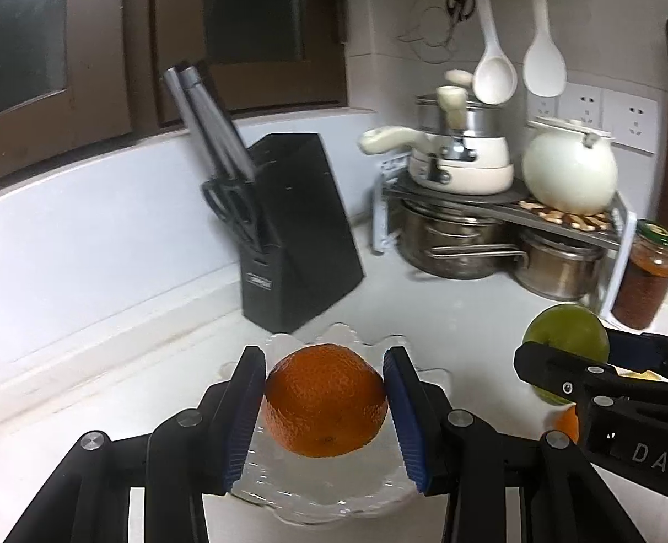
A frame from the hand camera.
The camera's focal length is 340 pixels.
<question>From the surface at (111, 491), how far is the surface at (425, 29)? Answer in a sentence.</question>
<answer>From the surface at (111, 491) to the surface at (425, 29) it is 67 cm.</answer>
<question>Identify whichever of the surface at (197, 376) and the surface at (223, 500) lies farther from the camera. Answer in a sentence.</question>
<answer>Of the surface at (197, 376) and the surface at (223, 500), the more remote from the camera is the surface at (197, 376).</answer>
<question>Judge whether the surface at (200, 237) lies more than 70 cm away from the camera. Write 1 for yes and 0 for no.</question>
<answer>0</answer>
<question>Estimate depth: the surface at (511, 76). Answer in a sentence.</question>
<answer>The camera is separated from the surface at (511, 76) by 38 cm.</answer>
<question>Measure the straight-line distance from the surface at (200, 237) to the surface at (511, 76). Answer in a sentence.</question>
<answer>The surface at (511, 76) lies at a distance from the surface at (200, 237) of about 49 cm.</answer>
<question>How far back is the surface at (552, 89) relative to the surface at (111, 491), as seen by the camera? Answer in a sentence.</question>
<answer>Relative to the camera, the surface at (552, 89) is deeper than the surface at (111, 491) by 31 cm.</answer>
<question>Is the surface at (425, 29) in excess of 80 cm from the lens? Write 1 for yes and 0 for no.</question>
<answer>0</answer>
<question>Estimate the real-world distance between the surface at (552, 89) and the surface at (197, 376). Answer in a sentence.</question>
<answer>Taking depth into account, the surface at (552, 89) and the surface at (197, 376) are 61 cm apart.</answer>
